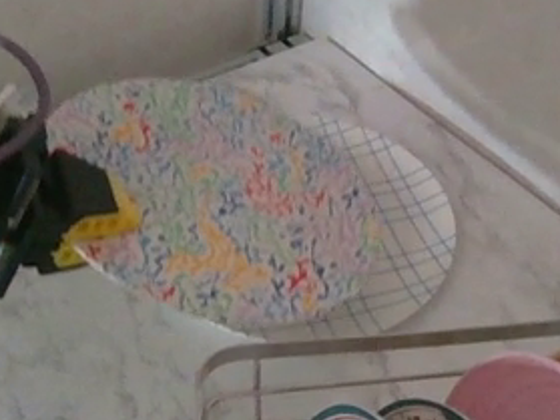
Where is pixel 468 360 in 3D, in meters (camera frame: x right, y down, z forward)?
(0.131, 0.104, 0.563)

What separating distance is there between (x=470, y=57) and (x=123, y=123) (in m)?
0.307

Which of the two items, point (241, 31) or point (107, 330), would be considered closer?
point (107, 330)

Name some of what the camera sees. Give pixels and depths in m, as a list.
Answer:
- blue-gridded plate (398, 203): 0.669 m

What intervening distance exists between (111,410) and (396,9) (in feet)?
1.460

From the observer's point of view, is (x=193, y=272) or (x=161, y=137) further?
(x=161, y=137)

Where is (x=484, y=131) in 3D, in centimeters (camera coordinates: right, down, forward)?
(18.2, -7.0, 70.8)

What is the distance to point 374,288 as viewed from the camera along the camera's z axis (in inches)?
23.83

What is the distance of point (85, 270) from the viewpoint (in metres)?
0.602

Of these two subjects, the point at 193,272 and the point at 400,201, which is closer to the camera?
the point at 193,272

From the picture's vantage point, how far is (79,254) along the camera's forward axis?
485 millimetres

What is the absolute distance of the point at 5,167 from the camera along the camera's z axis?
0.435 meters

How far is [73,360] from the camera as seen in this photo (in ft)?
1.791

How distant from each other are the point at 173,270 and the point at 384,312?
0.173m

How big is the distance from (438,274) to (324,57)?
0.298 m

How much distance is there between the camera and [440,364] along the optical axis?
0.559 metres

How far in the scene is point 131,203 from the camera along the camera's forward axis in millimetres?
517

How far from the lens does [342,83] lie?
2.580 ft
